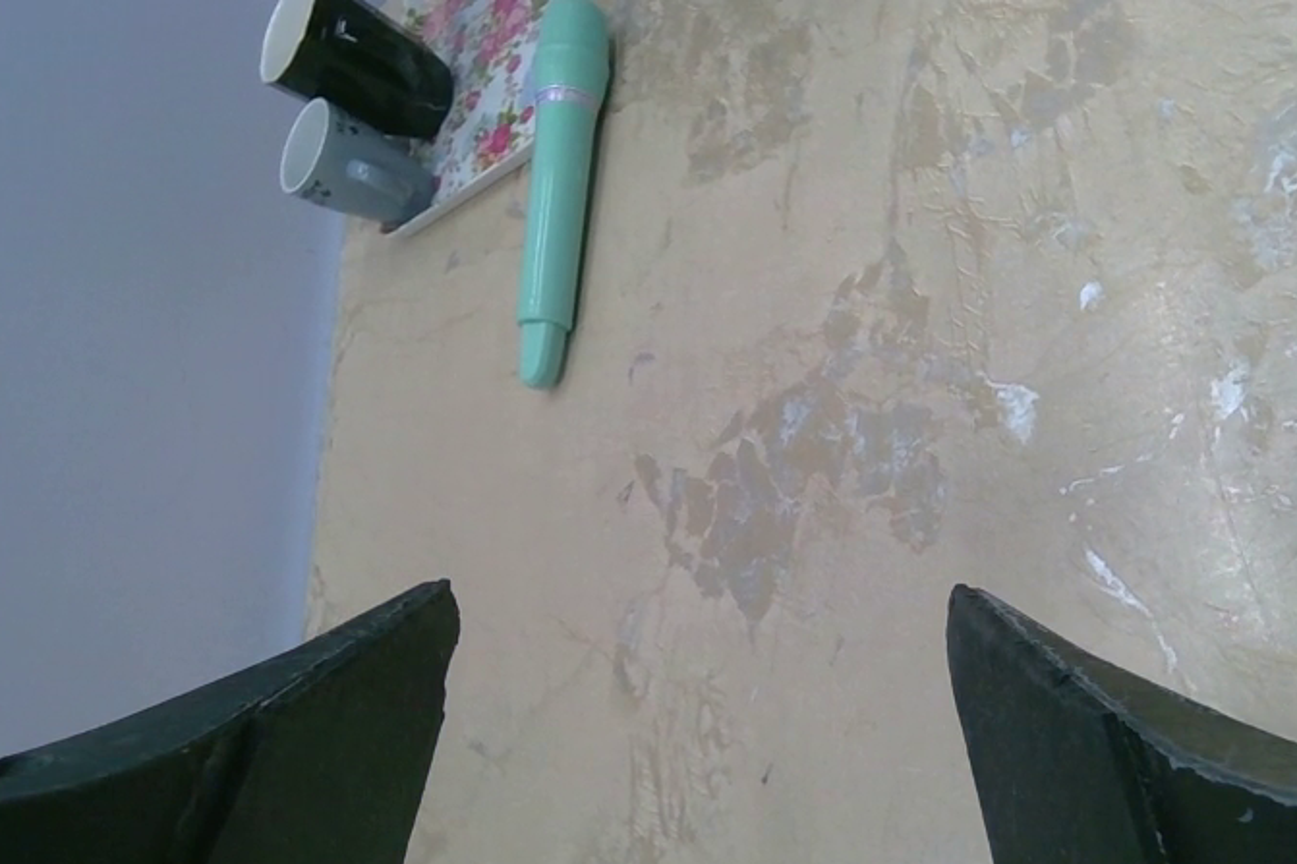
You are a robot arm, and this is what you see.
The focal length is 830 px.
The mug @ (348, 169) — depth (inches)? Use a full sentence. The mug @ (348, 169) lies at roughly 22.0 in from the camera.
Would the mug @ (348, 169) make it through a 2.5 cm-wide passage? no
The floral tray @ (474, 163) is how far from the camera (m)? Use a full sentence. Along the camera's viewing axis, the floral tray @ (474, 163) is 0.591 m out.
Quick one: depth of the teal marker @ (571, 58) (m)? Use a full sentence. The camera sees the teal marker @ (571, 58) at a depth of 0.480 m.
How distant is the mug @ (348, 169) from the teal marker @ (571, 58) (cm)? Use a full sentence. The straight-line distance between the teal marker @ (571, 58) and the mug @ (348, 169) is 18.9 cm.
